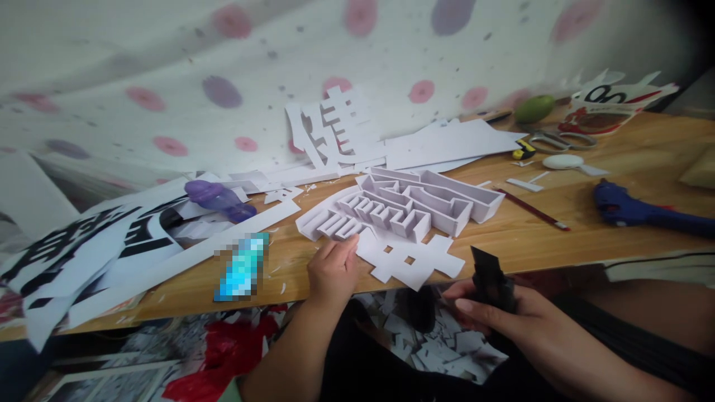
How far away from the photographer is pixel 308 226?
0.34 metres

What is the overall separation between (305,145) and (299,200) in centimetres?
24.3

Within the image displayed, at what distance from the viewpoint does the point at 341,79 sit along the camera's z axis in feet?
1.57

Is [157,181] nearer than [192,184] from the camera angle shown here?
No

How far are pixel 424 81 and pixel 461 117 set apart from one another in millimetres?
198

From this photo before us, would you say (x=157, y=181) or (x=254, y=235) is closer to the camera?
(x=254, y=235)

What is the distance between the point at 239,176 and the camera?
2.109ft

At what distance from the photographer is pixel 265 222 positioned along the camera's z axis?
1.468ft

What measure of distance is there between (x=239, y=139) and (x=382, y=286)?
2.311ft

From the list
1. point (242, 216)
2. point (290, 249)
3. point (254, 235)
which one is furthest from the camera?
point (242, 216)

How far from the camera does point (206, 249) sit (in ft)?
1.42

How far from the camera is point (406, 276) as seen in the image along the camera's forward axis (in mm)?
258

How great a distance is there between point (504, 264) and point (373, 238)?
0.19 meters

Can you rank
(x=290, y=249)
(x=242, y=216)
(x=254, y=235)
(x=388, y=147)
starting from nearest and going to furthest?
(x=290, y=249)
(x=254, y=235)
(x=242, y=216)
(x=388, y=147)

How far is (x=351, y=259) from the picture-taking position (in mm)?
257

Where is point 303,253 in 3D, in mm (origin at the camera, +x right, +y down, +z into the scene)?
(-110, 149, 356)

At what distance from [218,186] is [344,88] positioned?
47.8cm

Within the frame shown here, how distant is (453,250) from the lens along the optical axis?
272 millimetres

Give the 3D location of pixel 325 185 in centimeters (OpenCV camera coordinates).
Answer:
(-9.7, -5.5, 53.6)

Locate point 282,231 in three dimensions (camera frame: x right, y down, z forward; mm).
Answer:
(-179, 104, 417)

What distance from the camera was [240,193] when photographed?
587 millimetres

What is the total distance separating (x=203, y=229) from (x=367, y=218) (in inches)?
18.03
